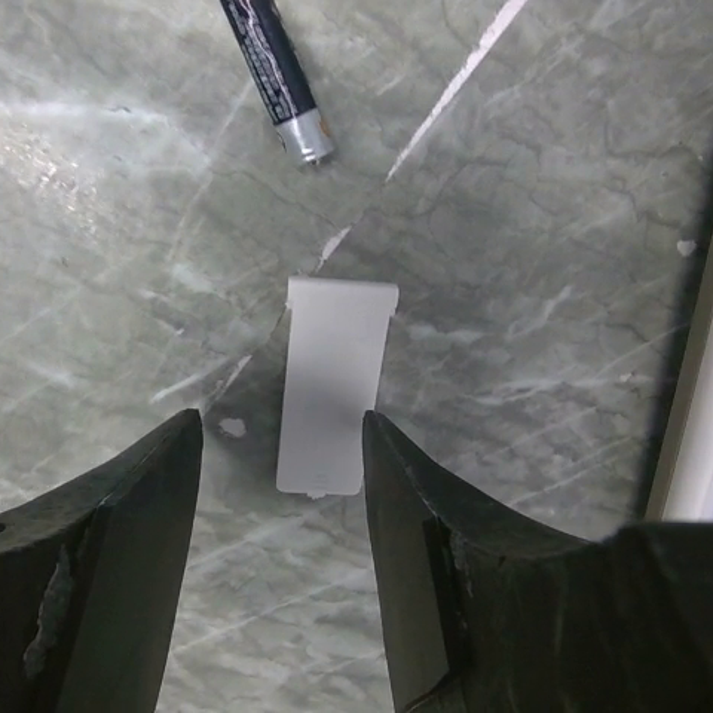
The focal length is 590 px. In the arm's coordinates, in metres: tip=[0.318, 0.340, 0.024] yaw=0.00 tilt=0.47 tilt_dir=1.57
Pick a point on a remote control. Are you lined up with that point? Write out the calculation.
Remote control: at (709, 479)
Where the gripper would land: (279, 409)
Offset right in the image ≈ 0.106 m
Offset up in the image ≈ -0.009 m
Image right, in the arm's axes = (cos(yaw), sin(yaw)) = (cos(0.00), sin(0.00)) = (1.000, 0.000)
Image up, in the arm's axes = (-sin(yaw), cos(yaw)) = (0.000, 1.000)
Move = offset right × image right + offset up × image up = 0.106 × (1.000, 0.000) + (-0.009) × (0.000, 1.000) = (0.106, -0.009) m
New position = tip + move = (0.318, 0.340) + (0.106, -0.009) = (0.424, 0.331) m
Length of the move = √(0.106² + (-0.009)²) = 0.106 m
Lined up (within 0.02 m)? 0.106 ≥ 0.02, so no
